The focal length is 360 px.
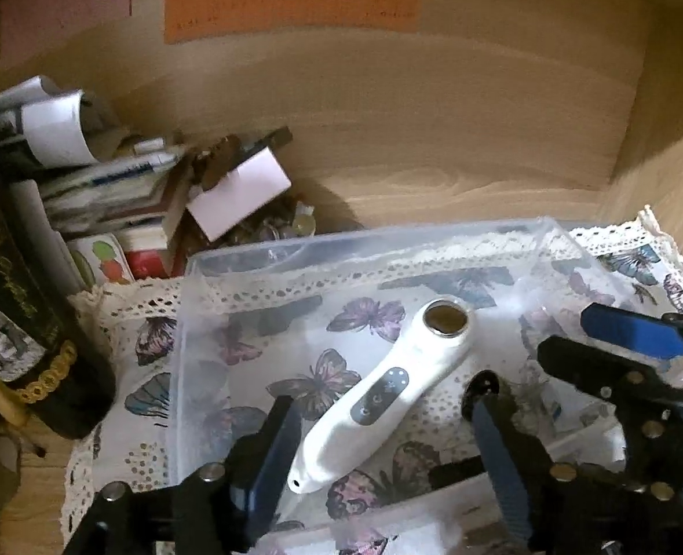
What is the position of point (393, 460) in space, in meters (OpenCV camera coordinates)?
(0.026, 0.098, 0.172)

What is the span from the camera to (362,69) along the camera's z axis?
0.267 m

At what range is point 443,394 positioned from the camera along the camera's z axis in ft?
0.670

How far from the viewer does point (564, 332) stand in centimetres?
23.2

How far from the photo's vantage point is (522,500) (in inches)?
2.29

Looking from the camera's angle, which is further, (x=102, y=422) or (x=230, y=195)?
(x=230, y=195)

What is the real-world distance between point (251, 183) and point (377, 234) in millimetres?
97

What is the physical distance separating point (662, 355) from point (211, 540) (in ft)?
0.598

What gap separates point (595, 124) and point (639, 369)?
0.381 m

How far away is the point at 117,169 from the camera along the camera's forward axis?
7.07 inches

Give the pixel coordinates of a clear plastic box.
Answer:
(331,240)

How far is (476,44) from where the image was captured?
0.859 feet

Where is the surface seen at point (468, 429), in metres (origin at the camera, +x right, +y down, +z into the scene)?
(0.073, 0.089, 0.185)

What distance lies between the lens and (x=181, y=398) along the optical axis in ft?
0.404

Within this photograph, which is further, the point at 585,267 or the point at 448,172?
the point at 448,172

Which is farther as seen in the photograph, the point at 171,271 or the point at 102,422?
the point at 171,271

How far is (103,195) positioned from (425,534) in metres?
0.251

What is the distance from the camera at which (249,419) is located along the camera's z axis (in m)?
0.192
